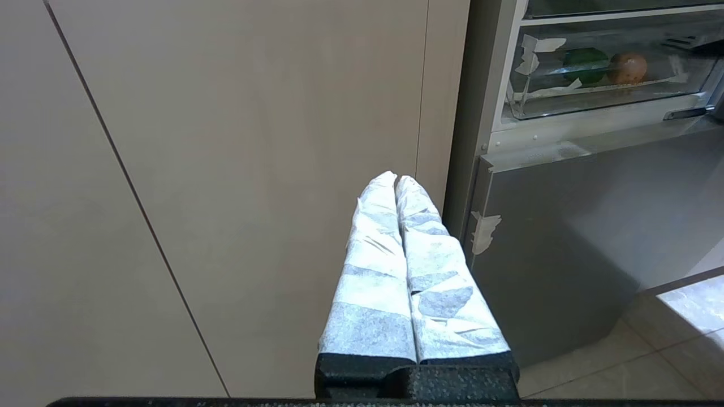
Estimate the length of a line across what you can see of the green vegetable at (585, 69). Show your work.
Actual size ~ 6.8 cm
Endpoints: (585, 48), (585, 84)
Apparent size = 84 - 48 = 36 px
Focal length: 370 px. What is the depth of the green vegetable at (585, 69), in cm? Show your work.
Distance from the camera = focal length * actual size / apparent size = 370 * 6.8 / 36 = 69.9 cm
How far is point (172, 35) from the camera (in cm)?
46.4
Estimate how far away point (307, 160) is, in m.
0.632
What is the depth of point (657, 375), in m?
1.165
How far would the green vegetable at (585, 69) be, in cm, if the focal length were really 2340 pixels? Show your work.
Distance from the camera = focal length * actual size / apparent size = 2340 * 6.8 / 36 = 442.0 cm
